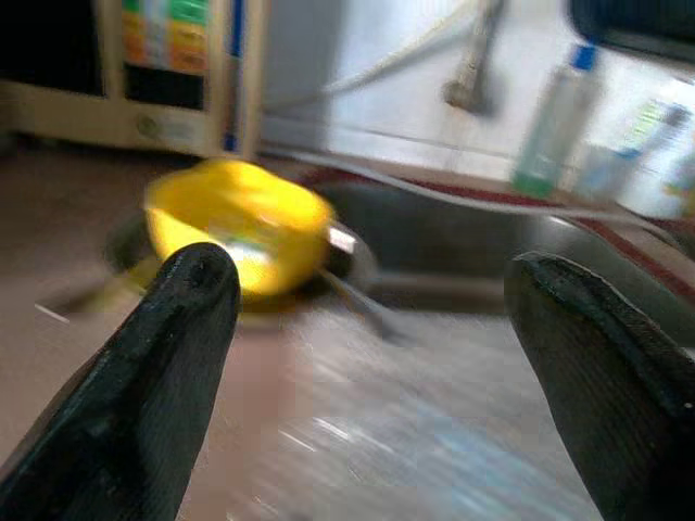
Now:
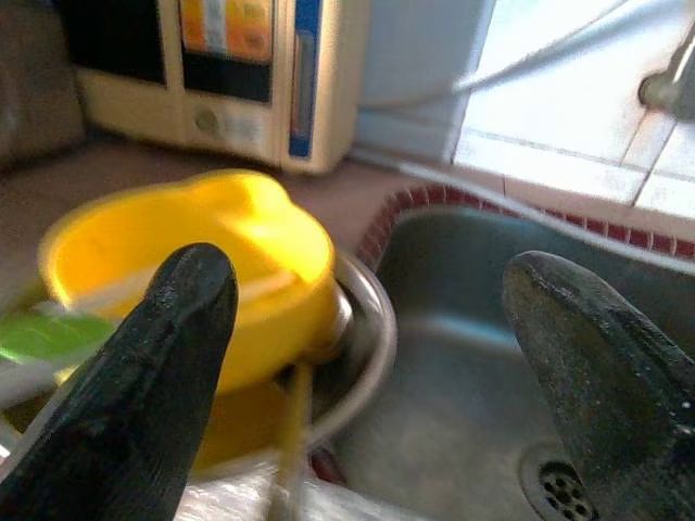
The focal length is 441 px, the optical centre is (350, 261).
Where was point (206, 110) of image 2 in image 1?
[146, 117]
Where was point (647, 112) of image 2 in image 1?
[450, 108]
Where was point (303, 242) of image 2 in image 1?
[293, 202]
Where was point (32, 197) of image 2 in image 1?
[3, 201]
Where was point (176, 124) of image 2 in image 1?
[115, 129]
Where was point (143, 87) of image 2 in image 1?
[81, 98]
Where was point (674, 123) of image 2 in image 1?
[468, 115]
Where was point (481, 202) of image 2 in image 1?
[358, 177]
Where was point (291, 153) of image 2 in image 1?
[223, 149]
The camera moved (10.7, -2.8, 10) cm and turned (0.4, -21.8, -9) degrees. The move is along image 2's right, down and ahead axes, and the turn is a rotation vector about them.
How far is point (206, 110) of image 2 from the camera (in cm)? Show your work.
Same point in image 1: (146, 117)
Lens distortion: small
With the camera's turn undone = (146, 117) rotated by (-0.4, 21.8, 9) degrees = (348, 117)
Parallax in x = 348 - 206 = 142 px
Pixels from centre = 348 - 350 = -2 px
Depth = (focal length · move right - pixels from centre · move ahead) / parallax = (441 · 10.7 - (-2) · 10) / 142 = (4718.7 - (-20)) / 142 = 4738.7 / 142 = 33.4 cm
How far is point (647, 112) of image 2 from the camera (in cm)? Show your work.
Same point in image 1: (450, 108)
Lens distortion: small
With the camera's turn undone = (450, 108) rotated by (-0.4, 21.8, 9) degrees = (682, 118)
Parallax in x = 682 - 647 = 35 px
Pixels from centre = 682 - 350 = 332 px
Depth = (focal length · move right - pixels from centre · move ahead) / parallax = (441 · 10.7 - 332 · 10) / 35 = (4718.7 - 3320) / 35 = 1398.7 / 35 = 40.0 cm
